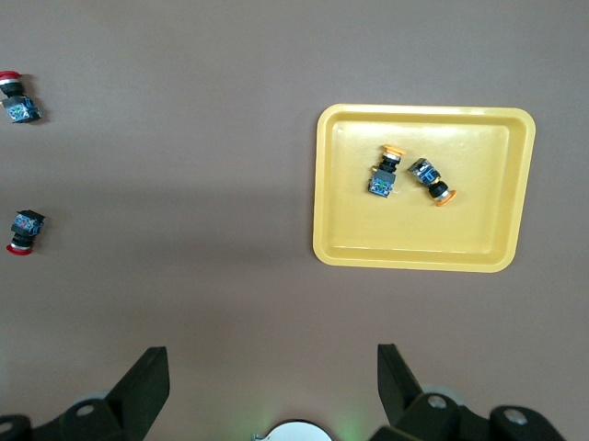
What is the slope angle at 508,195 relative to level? 50 degrees
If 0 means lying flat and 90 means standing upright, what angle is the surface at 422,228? 1 degree
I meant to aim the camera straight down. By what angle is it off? 14 degrees
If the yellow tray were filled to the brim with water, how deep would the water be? 22 mm
